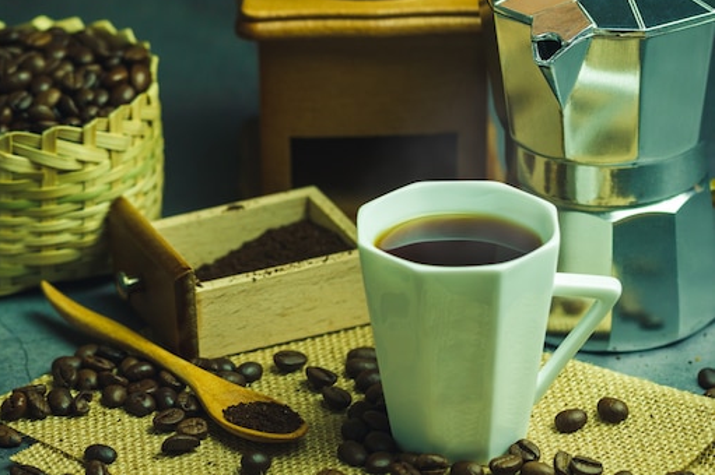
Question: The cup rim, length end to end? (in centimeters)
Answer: 6.4 centimeters

